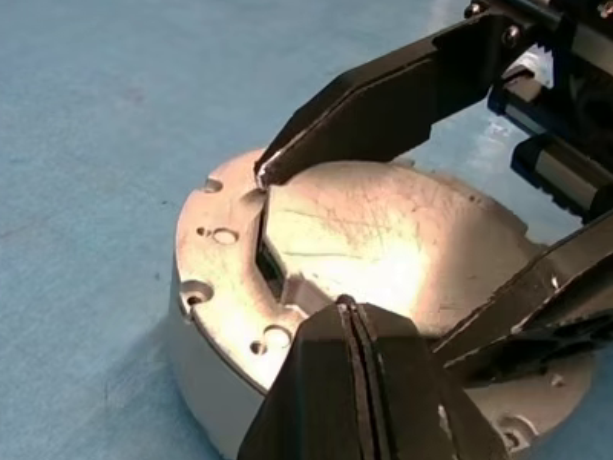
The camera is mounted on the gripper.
Less than 8cm from the camera: is that where the motor housing at <216, 385> is? Reply YES or NO. NO.
Point <43, 345> is how far from the motor housing at <216, 385> (centimetres)? 5.2cm.
Work out how far point <337, 181> is from point <497, 247>. Report lengths in centimetres. 3.8cm.
Where along the depth axis is point <337, 181>, counting from the camera (centimetres)? 13.9cm.
